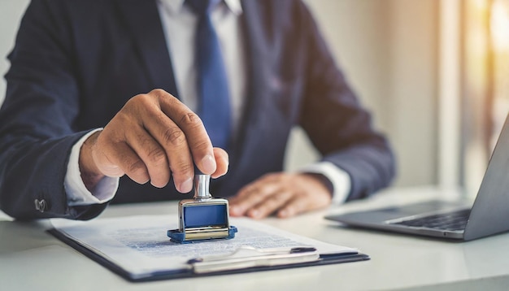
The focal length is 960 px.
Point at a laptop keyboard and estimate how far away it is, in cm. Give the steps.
Pixel: (440, 220)
Edges: (393, 223), (467, 219)
Apparent size = sqrt((467 - 393)^2 + (223 - 219)^2) = 74 px
True size ≈ 8.7 cm
Depth = focal length * true size / apparent size = 960 * 8.7 / 74 = 112.9 cm
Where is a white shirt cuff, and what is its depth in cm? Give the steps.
Pixel: (78, 184)
Edges: (72, 146), (95, 203)
Apparent size = sqrt((95 - 72)^2 + (203 - 146)^2) = 61 px
True size ≈ 6.9 cm
Depth = focal length * true size / apparent size = 960 * 6.9 / 61 = 108.6 cm
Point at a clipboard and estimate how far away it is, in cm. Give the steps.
Pixel: (221, 262)
Edges: (48, 231), (367, 258)
Apparent size = sqrt((367 - 48)^2 + (258 - 231)^2) = 320 px
True size ≈ 28.8 cm
Depth = focal length * true size / apparent size = 960 * 28.8 / 320 = 86.4 cm
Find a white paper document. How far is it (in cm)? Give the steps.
Pixel: (166, 254)
Edges: (54, 225), (356, 249)
Apparent size = sqrt((356 - 54)^2 + (249 - 225)^2) = 303 px
True size ≈ 30.2 cm
Depth = focal length * true size / apparent size = 960 * 30.2 / 303 = 95.7 cm
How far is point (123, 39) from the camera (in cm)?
146.3
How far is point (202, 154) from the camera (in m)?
0.91
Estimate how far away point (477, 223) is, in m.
1.00
